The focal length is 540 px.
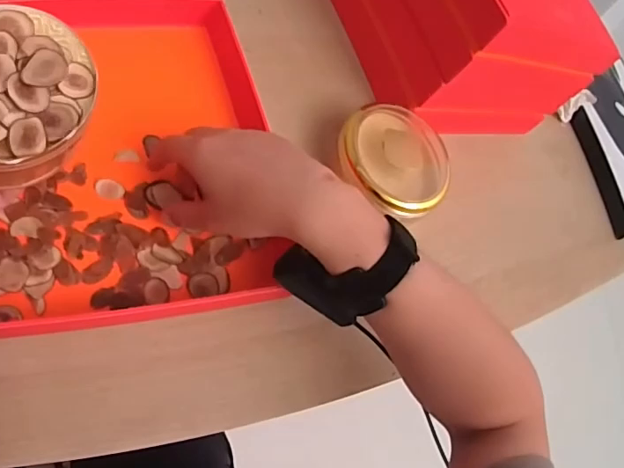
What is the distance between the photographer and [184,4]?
46.5 centimetres

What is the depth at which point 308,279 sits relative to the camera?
37.8 cm

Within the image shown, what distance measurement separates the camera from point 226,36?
19.18 inches

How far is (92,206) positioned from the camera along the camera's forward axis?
39.9 cm

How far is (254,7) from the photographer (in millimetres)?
584

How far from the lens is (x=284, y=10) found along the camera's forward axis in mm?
604

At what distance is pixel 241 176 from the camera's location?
0.342 meters

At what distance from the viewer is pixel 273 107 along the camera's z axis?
523 mm

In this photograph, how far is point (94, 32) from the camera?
0.418 metres
